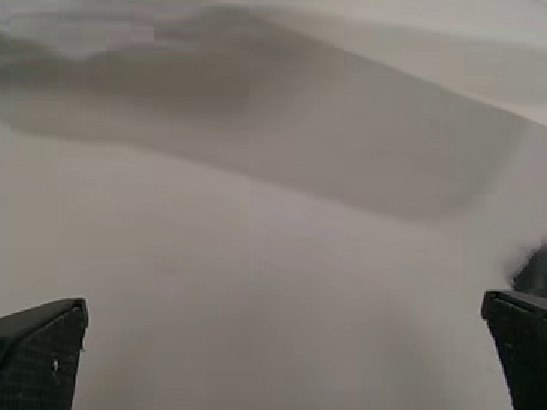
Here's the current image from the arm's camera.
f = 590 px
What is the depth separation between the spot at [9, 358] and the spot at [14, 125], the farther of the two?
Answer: 20.0 cm.
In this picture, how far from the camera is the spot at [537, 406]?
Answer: 8.5 cm.
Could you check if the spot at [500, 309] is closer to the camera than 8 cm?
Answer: No.
